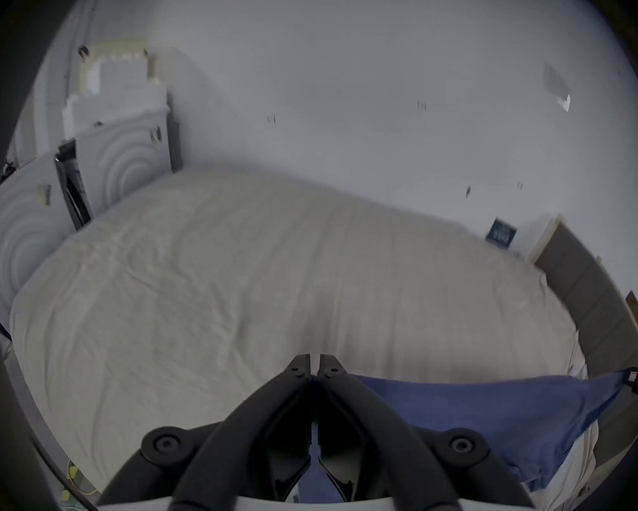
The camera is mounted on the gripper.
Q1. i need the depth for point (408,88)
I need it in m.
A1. Approx. 0.656 m.

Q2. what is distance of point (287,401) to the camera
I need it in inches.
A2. Approx. 2.7 in.

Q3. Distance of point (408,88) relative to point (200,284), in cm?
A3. Approx. 101.7 cm.

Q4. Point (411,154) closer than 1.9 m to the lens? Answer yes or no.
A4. Yes.

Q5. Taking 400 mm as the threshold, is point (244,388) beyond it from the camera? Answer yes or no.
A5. No.

